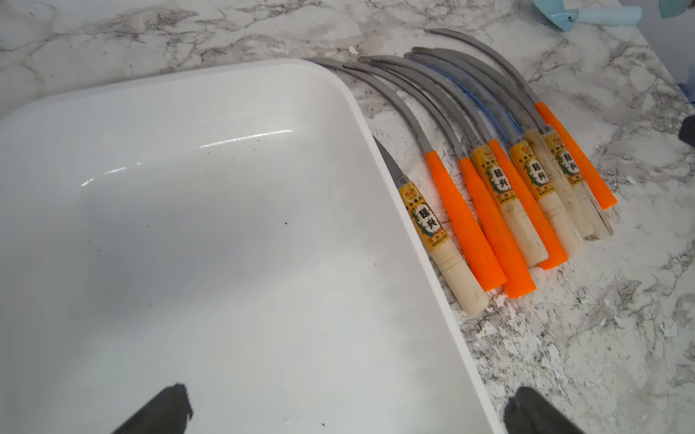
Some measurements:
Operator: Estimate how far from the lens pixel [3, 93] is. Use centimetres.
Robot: 26.1 centimetres.
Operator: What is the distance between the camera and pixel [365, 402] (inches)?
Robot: 10.3 inches.
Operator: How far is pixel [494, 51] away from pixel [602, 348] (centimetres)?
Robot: 35.4 centimetres.
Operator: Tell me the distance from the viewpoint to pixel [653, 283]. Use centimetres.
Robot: 38.7 centimetres.
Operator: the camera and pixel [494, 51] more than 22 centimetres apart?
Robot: Yes.
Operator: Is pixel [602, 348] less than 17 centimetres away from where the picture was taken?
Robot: No.
